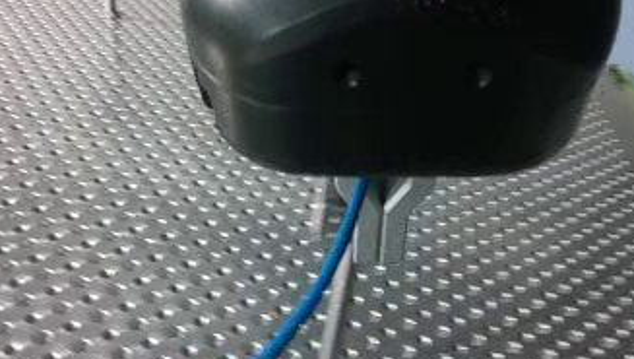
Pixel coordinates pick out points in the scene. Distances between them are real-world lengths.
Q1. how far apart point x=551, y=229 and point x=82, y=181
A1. about 330 mm

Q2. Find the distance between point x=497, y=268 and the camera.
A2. about 380 mm

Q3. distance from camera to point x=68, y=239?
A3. about 349 mm

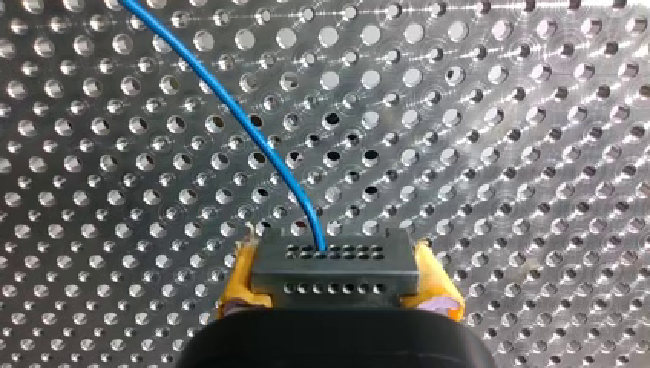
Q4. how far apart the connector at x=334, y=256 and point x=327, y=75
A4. about 131 mm

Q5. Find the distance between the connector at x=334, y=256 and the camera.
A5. about 119 mm

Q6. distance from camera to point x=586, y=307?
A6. about 268 mm

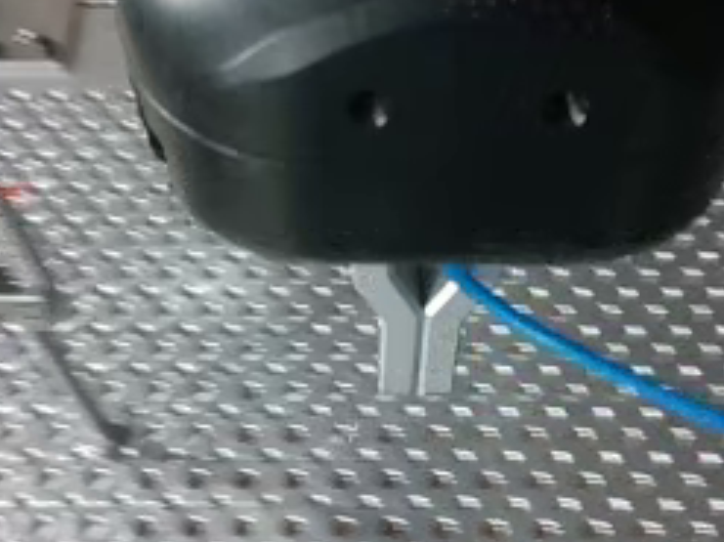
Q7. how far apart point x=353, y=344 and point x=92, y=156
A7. about 174 mm

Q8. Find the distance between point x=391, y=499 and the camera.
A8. about 356 mm

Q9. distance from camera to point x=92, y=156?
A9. about 458 mm

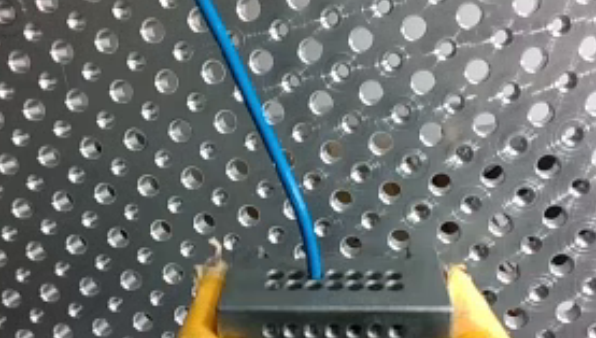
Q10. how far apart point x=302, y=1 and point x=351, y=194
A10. about 77 mm

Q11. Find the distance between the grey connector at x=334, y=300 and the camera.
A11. about 112 mm

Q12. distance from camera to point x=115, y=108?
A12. about 272 mm

